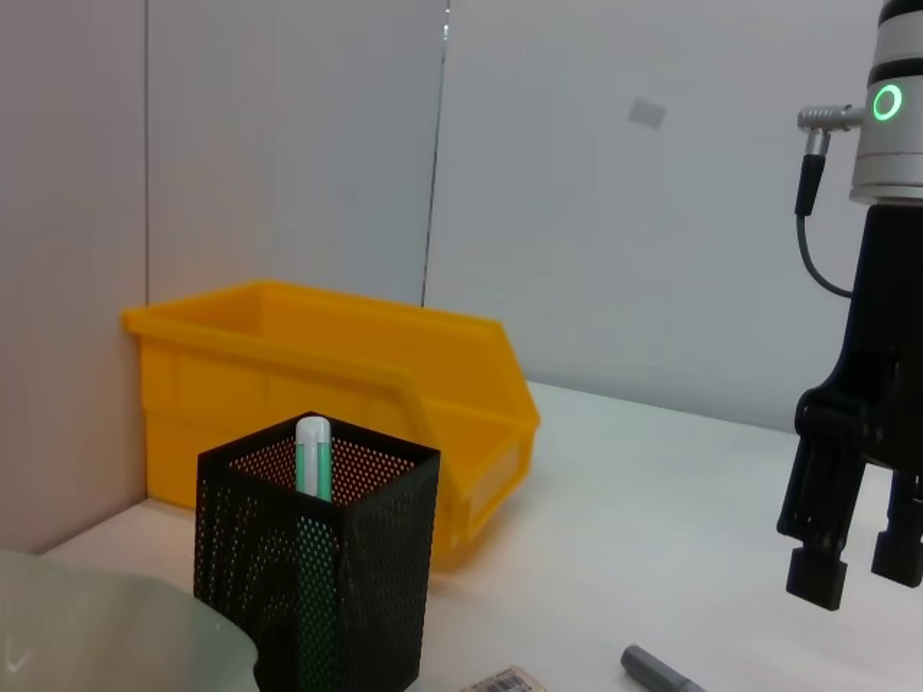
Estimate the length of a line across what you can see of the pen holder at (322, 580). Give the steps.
Real span ≈ 9.6 cm
Opposite edges: (195, 551), (428, 559)
Span in pixels = √((428 - 195)² + (559 - 551)²) = 233 px
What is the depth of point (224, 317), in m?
0.576
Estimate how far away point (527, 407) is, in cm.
56.2
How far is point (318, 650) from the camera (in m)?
0.331
